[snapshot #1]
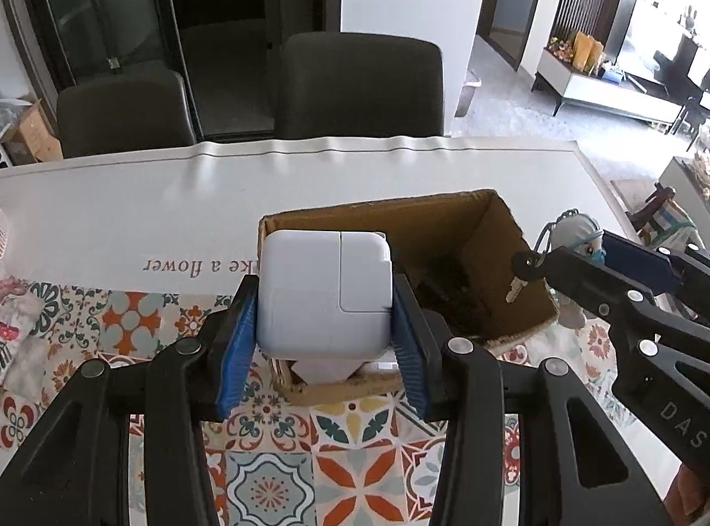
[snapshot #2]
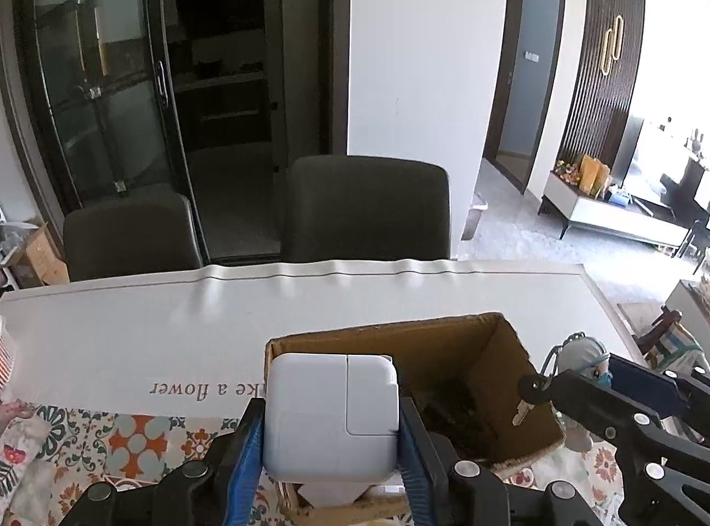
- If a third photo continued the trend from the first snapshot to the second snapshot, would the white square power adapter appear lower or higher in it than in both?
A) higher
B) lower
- B) lower
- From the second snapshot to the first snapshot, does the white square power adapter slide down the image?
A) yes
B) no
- B) no
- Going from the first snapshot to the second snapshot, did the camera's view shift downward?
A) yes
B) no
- B) no
